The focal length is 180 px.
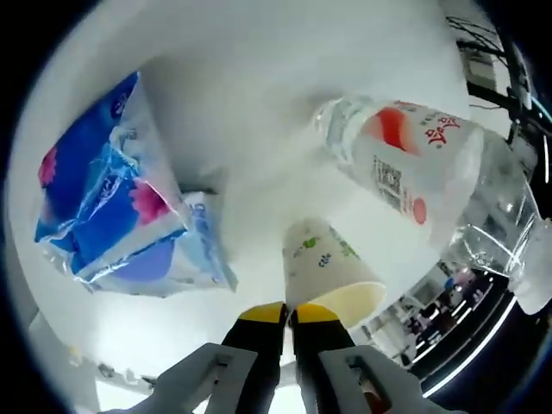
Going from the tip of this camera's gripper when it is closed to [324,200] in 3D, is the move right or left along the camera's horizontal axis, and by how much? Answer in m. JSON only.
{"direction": "right", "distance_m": 0.028}

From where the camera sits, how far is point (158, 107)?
0.277 ft

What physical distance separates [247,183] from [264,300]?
0.186 metres

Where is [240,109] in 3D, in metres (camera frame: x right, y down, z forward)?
(-0.031, -0.072, 0.108)

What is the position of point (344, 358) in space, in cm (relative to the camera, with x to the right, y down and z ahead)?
(2.3, 5.5, 5.1)

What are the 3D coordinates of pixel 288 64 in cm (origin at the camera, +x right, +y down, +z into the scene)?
(0.3, -10.7, 9.7)

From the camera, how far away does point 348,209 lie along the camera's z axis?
19.6 cm

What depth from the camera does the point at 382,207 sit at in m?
0.217

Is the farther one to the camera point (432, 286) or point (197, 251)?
point (432, 286)

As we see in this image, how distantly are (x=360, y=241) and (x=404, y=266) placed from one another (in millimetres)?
299

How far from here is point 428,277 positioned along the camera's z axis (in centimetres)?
176.7

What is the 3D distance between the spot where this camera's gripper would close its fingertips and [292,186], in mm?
85

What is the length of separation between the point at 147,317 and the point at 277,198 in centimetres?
28.4

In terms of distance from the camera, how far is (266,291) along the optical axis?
0.237 metres

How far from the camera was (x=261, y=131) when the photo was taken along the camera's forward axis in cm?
12.1

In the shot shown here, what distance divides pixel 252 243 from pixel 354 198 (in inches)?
4.65

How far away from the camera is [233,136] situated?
117 millimetres

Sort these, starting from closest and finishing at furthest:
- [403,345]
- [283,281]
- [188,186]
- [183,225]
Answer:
[183,225]
[188,186]
[283,281]
[403,345]

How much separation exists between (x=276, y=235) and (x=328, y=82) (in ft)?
0.489

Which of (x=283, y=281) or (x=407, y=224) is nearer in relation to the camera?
(x=283, y=281)

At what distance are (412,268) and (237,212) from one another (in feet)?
1.881

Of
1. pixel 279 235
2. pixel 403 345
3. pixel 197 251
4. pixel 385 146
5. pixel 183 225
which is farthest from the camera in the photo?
pixel 403 345

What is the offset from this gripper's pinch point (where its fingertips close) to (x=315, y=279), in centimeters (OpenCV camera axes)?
(0.5, -2.0, -3.2)

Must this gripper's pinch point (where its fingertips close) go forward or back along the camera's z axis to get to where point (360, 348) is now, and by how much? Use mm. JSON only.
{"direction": "back", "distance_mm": 73}

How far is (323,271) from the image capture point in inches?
3.87

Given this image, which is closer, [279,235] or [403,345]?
[279,235]

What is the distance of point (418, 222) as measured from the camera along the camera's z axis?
6.1 cm
